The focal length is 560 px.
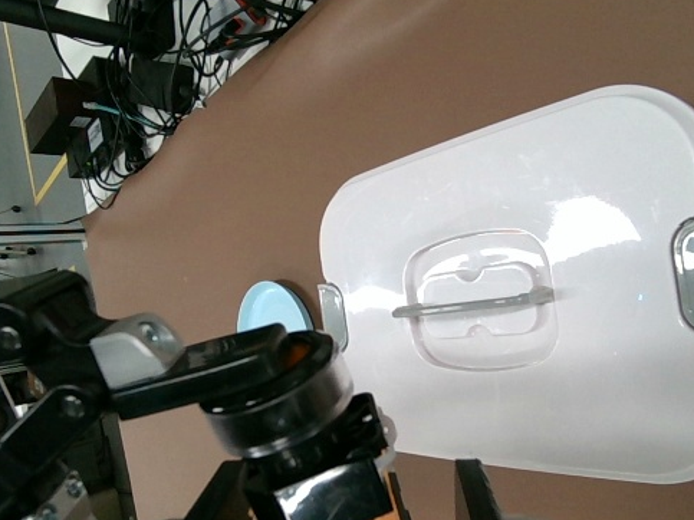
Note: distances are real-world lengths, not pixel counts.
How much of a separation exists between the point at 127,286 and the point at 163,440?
343mm

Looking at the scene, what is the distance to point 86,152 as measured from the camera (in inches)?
51.01

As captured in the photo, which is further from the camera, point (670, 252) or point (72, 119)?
point (72, 119)

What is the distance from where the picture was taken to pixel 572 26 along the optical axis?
48.3 centimetres

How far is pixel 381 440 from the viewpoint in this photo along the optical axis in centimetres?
12.9

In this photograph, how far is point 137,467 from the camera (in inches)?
51.11

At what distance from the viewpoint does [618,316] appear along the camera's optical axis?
0.32 m

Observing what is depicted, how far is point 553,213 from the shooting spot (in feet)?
1.12

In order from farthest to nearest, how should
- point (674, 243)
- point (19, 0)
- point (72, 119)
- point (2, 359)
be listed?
1. point (72, 119)
2. point (19, 0)
3. point (674, 243)
4. point (2, 359)

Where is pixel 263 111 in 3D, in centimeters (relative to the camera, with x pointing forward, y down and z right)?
(83.3, -21.7, -12.0)

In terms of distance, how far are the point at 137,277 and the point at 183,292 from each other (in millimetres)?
209

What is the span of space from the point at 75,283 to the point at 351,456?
0.262 feet

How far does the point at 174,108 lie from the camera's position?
1.00 meters

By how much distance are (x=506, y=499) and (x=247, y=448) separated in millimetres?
512

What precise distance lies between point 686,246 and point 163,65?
0.96 meters

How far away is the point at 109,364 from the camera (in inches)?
5.01

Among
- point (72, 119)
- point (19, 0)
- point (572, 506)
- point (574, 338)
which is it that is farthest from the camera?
point (72, 119)

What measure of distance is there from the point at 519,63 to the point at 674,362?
0.34 m

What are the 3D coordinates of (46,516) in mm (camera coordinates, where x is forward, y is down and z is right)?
(142, 65, -75)

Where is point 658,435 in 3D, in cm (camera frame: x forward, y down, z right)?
(30.4, 10.2, 18.0)

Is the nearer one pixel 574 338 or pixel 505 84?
pixel 574 338

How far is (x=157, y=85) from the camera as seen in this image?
1044 mm
